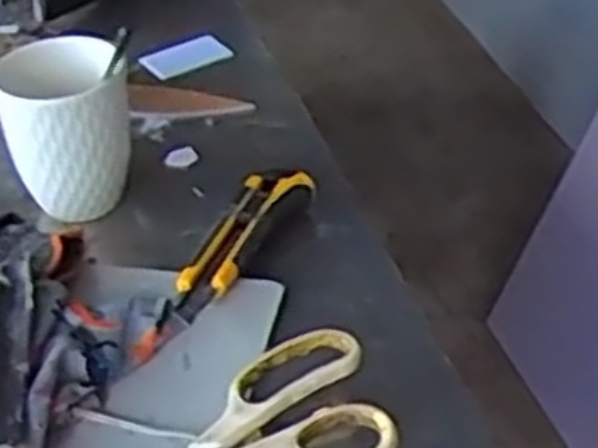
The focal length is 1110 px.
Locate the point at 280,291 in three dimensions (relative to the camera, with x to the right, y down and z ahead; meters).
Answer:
(-0.011, 0.040, 0.651)

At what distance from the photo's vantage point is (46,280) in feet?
2.05

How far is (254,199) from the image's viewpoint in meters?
0.71

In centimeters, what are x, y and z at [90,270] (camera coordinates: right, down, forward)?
(-12.8, 2.9, 67.5)

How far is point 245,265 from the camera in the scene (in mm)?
666

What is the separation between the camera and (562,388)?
1.61 meters

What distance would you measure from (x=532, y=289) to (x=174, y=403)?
1092mm

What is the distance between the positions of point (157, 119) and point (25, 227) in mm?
164

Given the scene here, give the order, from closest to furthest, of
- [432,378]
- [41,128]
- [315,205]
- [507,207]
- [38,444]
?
[38,444], [432,378], [41,128], [315,205], [507,207]

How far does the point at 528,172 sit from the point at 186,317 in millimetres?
1669

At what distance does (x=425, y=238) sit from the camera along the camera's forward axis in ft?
6.45

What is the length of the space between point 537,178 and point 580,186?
0.64m

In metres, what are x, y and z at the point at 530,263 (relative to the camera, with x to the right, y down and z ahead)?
(0.325, 0.056, 1.601)

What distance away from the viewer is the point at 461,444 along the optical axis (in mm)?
566

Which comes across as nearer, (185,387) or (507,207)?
(185,387)

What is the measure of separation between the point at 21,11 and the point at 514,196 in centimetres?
130.3

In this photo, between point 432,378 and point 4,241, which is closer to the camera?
point 432,378

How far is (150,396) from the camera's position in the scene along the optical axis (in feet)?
1.94

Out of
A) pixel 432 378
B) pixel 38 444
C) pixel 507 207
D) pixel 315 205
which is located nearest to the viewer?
pixel 38 444

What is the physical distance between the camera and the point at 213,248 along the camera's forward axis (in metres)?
0.66

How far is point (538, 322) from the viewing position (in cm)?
161.9

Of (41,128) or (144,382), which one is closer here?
(144,382)

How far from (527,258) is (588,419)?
0.777 ft
